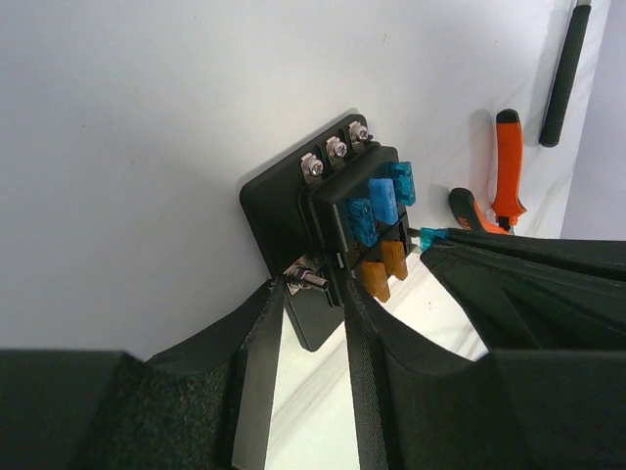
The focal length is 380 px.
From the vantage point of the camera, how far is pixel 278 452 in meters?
0.177

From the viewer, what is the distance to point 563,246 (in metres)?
0.143

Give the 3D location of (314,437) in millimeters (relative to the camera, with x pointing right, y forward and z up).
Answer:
(1, 196, -103)

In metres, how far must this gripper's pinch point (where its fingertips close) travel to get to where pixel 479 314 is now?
0.077

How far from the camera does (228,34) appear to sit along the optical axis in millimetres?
115

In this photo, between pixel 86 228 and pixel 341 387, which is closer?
pixel 86 228

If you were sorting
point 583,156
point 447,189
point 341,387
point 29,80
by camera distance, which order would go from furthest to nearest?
point 583,156, point 447,189, point 341,387, point 29,80

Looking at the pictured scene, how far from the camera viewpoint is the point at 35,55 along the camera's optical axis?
83 millimetres

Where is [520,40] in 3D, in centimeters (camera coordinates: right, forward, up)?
(16.2, 29.5, 15.3)

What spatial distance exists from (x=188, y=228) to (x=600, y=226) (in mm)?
650

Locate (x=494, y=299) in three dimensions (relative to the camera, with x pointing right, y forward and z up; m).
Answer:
(0.070, 0.148, -0.024)

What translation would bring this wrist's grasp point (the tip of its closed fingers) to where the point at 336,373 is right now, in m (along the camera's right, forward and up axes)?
(0.019, 0.049, -0.053)

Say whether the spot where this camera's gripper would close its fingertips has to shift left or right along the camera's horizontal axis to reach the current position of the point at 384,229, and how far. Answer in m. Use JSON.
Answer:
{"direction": "right", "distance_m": 0.037}

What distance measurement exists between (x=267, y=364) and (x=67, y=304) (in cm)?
5.4

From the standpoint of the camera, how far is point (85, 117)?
9.3cm

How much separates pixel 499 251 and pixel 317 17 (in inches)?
4.50

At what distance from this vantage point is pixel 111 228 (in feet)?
0.336

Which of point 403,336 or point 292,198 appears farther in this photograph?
point 292,198

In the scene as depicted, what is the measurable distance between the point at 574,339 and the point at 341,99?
0.405ft

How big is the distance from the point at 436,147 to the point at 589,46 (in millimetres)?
404

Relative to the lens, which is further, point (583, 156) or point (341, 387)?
point (583, 156)

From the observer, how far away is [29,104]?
0.277 feet

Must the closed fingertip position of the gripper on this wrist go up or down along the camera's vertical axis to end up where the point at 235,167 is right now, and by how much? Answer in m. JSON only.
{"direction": "up", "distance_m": 0.041}

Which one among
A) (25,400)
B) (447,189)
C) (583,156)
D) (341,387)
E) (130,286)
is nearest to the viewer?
(25,400)

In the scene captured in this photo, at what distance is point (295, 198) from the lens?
14.5 centimetres

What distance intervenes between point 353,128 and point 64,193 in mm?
107

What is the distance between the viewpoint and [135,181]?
10.5 cm
